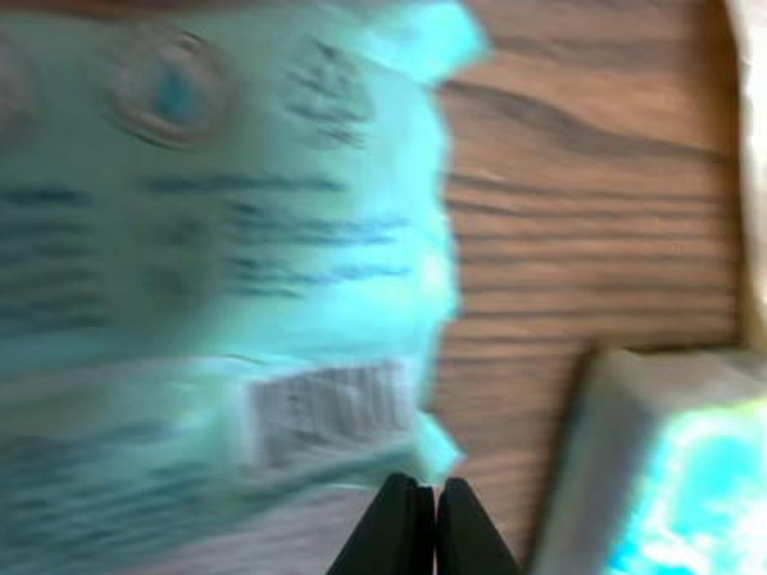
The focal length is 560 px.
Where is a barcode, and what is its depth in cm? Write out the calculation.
Location: (330, 414)
Edge pixels: (254, 430), (410, 399)
Size in the image = √((410 − 254)² + (430 − 399)²) = 159 px
Actual size ≈ 3.0 cm
Depth = focal length × actual size ÷ size in the image = 560 × 3.0 ÷ 159 = 10.6 cm
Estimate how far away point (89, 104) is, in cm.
7.5
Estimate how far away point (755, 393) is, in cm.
11.1
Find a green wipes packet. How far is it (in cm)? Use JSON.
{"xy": [172, 279], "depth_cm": 8.6}
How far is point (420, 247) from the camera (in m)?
0.099
